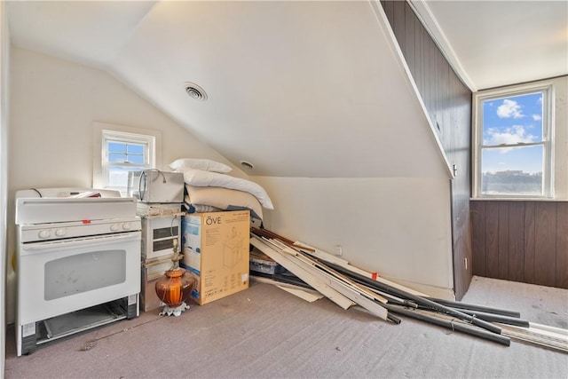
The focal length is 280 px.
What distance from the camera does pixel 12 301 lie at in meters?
2.23

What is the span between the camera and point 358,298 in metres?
2.48

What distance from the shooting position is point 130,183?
2.87 m

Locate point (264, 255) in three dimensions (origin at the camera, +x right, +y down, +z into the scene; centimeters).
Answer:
(-24, 82, 344)

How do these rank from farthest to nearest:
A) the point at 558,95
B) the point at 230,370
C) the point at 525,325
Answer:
the point at 558,95 > the point at 525,325 > the point at 230,370

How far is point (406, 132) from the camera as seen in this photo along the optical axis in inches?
90.4

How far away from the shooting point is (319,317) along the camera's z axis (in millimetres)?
2318

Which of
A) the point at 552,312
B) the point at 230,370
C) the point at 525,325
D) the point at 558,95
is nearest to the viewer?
the point at 230,370

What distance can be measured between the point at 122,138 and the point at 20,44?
41.9 inches

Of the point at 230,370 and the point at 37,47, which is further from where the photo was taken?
the point at 37,47

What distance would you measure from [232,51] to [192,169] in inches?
48.3

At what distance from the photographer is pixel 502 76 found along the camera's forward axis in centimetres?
325

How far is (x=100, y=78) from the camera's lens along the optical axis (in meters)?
2.82

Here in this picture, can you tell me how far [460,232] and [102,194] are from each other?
142 inches

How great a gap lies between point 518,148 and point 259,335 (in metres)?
3.83

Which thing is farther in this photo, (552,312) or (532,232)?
(532,232)

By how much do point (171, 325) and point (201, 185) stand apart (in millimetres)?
1266

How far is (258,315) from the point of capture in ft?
7.71

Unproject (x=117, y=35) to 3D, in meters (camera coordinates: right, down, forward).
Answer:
(-1.40, -1.29, 2.32)

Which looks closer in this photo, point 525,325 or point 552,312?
point 525,325

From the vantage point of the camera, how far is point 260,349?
1867 mm

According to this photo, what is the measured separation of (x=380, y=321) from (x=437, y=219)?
44.1 inches

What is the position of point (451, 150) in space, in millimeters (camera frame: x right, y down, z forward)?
(1684, -393, 2773)
